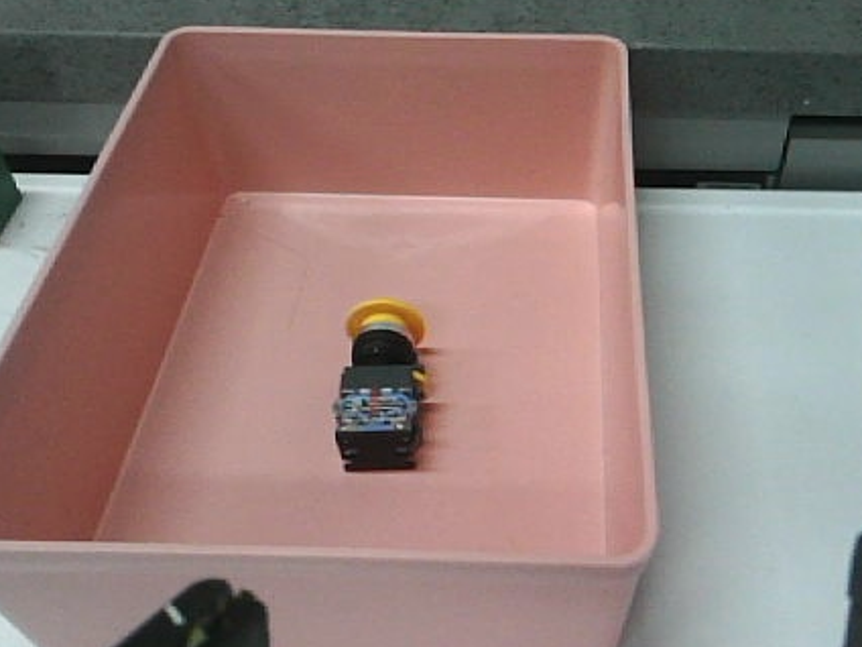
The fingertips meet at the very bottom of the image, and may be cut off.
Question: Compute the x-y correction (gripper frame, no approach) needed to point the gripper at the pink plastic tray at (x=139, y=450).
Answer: Left: 18.3 centimeters and down: 12.4 centimeters.

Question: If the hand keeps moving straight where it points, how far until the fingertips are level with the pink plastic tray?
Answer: About 31.8 centimeters.

